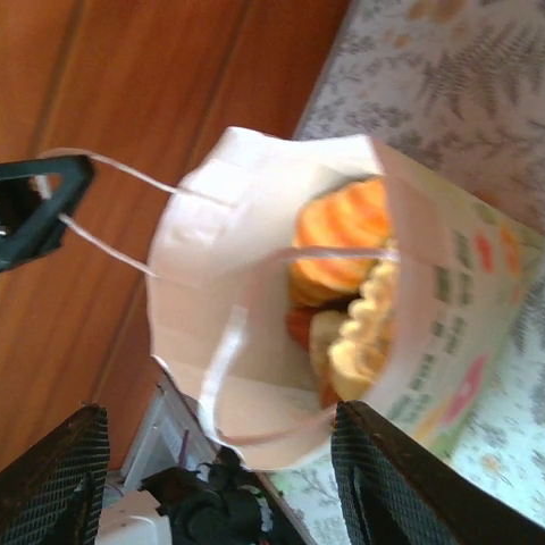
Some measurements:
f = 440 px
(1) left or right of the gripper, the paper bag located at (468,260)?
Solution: right
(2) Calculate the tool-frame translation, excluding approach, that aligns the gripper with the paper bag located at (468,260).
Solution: right: 5.2 in; down: 1.0 in
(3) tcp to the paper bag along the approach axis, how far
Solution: about 5.5 in
